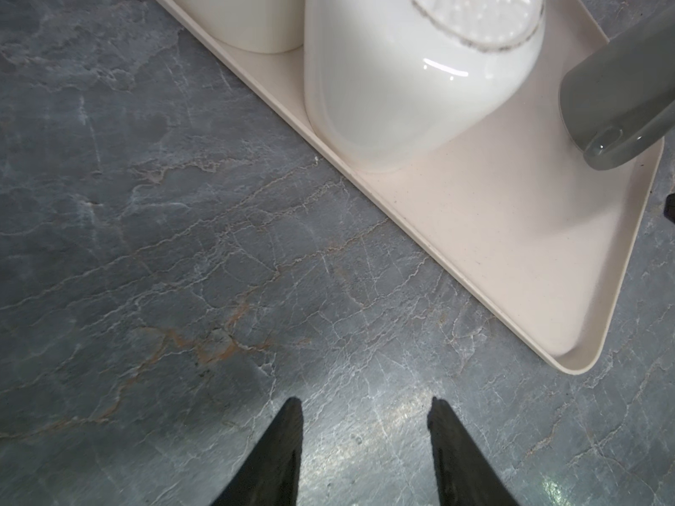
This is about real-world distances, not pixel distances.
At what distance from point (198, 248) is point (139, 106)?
0.220 ft

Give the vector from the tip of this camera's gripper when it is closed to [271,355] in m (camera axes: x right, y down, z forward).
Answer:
(-0.041, -0.003, 0.048)

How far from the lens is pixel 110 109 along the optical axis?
0.137m

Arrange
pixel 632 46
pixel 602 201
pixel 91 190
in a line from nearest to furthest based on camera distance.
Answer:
pixel 91 190
pixel 632 46
pixel 602 201

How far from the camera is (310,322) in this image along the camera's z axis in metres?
0.150

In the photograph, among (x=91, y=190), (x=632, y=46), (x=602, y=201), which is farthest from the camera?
(x=602, y=201)

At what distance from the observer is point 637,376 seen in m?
0.213

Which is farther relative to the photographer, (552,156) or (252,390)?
(552,156)

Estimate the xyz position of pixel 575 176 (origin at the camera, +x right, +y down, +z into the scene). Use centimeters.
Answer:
(19.7, -5.9, 21.5)

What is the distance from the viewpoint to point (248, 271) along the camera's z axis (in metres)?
0.145

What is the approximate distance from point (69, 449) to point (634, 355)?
36.6cm

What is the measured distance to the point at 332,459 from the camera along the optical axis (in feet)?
0.476

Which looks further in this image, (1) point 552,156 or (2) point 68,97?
(1) point 552,156

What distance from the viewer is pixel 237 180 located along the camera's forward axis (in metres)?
0.148

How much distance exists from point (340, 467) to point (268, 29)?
20.5 cm

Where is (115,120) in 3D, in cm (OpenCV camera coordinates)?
(-9.9, -5.6, 13.7)

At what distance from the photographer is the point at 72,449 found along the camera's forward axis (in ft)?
0.398

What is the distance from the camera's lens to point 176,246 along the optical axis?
13.8cm

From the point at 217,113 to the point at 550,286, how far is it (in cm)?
23.9

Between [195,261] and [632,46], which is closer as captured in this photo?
[195,261]

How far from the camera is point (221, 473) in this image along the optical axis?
0.132m

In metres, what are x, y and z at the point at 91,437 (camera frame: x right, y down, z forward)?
(-0.096, 0.068, 0.123)

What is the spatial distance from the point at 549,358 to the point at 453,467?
0.495ft

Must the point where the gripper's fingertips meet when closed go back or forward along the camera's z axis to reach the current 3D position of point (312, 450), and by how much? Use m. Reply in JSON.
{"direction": "forward", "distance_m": 0.048}

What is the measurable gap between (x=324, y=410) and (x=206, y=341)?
0.216 feet

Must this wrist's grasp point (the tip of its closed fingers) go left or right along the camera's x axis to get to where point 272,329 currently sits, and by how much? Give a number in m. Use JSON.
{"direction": "left", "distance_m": 0.041}

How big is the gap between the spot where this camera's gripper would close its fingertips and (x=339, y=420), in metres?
0.062
